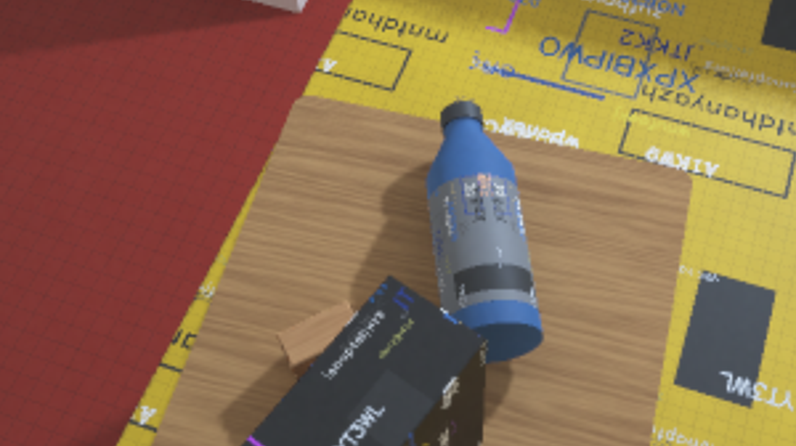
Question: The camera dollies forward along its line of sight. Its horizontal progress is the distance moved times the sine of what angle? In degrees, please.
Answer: 31°

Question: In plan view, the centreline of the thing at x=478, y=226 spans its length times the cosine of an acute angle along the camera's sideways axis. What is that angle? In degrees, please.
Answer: 85°

